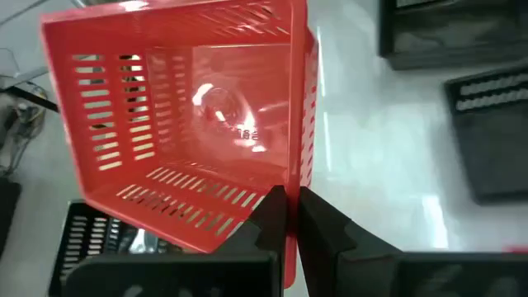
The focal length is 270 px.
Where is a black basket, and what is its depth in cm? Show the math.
Pixel: (487, 95)
Edges: (485, 73), (507, 199)
Apparent size = √((507 − 485)² + (199 − 73)²) = 128 px
Real size ≈ 12.0 cm
Distance = focal length × real size / apparent size = 270 × 12.0 / 128 = 25.3 cm
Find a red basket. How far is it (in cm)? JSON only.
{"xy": [186, 73], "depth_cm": 18.9}
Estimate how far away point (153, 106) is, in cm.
20.1
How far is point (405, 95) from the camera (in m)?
0.303
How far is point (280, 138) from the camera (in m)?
0.165
